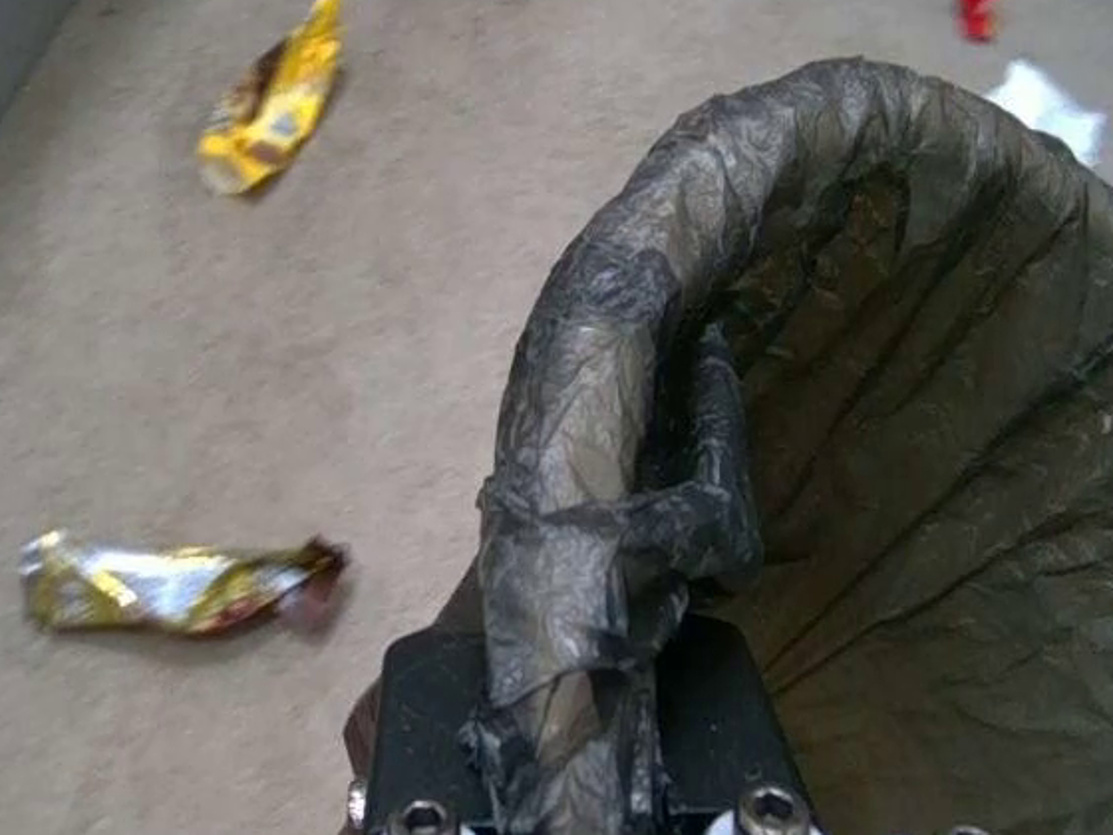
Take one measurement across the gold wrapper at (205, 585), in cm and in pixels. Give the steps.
Real span ≈ 18.0 cm
Opposite edges: (22, 580), (333, 589)
Span in pixels = √((333 − 22)² + (589 − 580)²) = 311 px
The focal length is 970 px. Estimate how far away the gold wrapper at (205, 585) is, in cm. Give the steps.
Depth = focal length × real span ÷ span in pixels = 970 × 18.0 ÷ 311 = 56.1 cm
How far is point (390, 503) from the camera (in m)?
0.643
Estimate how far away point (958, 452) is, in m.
0.185
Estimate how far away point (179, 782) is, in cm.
52.7
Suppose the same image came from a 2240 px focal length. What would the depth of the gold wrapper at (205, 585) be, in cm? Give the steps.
Depth = focal length × real span ÷ span in pixels = 2240 × 18.0 ÷ 311 = 129.6 cm
